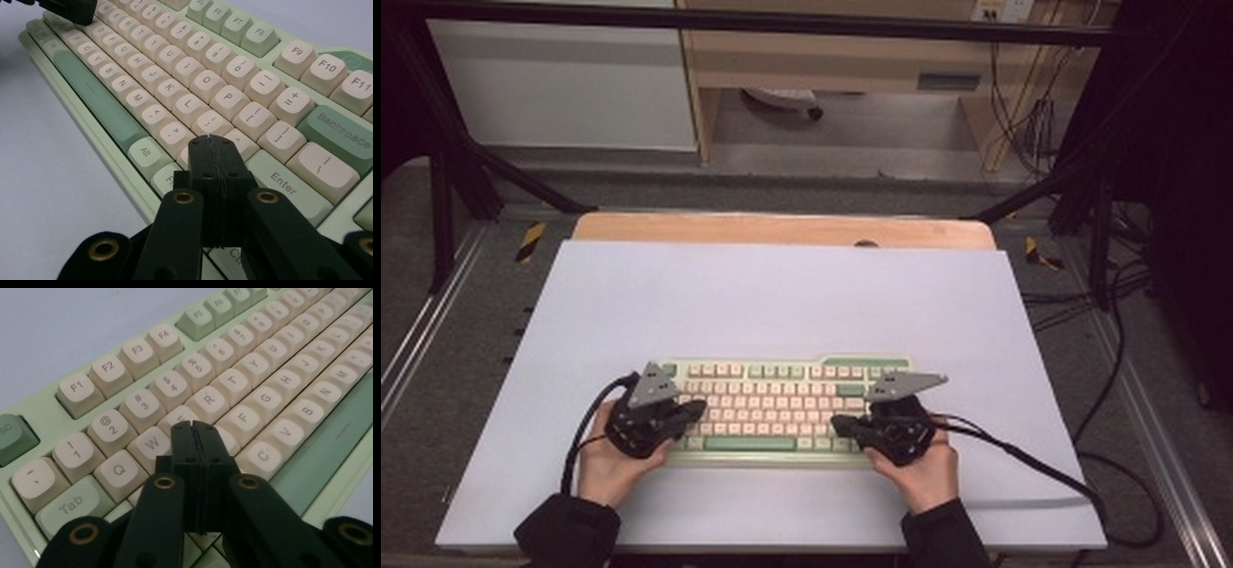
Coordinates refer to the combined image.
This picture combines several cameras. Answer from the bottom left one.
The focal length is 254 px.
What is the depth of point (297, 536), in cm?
5.0
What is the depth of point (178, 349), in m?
0.148
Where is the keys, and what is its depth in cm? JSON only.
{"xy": [209, 398], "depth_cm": 12.9}
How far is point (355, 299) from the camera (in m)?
0.183
